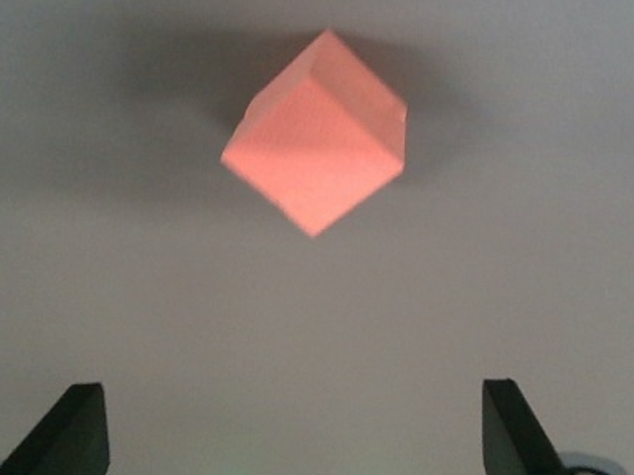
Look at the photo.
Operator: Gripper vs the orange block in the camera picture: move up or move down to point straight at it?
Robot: up
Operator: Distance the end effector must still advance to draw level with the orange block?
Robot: approximately 12.2 cm
